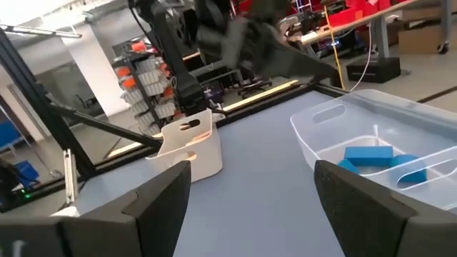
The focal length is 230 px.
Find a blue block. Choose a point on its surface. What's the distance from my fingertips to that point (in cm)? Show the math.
Where the fingertips would meet: pixel (251, 168), depth ≈ 10.9 cm
Blue block: pixel (362, 155), depth ≈ 32.6 cm
Forward = object depth - fingertip depth = 32.6 - 10.9 = 21.7 cm
Right of the fingertips ≈ 17.8 cm
Down from the fingertips ≈ 1.9 cm
Total distance = sqrt(forward^2 + right^2 + down^2) = sqrt(21.7^2 + 17.8^2 + 1.9^2) = 28.1 cm
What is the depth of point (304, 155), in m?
0.38
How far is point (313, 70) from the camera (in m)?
0.27
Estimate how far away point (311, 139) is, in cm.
39.2
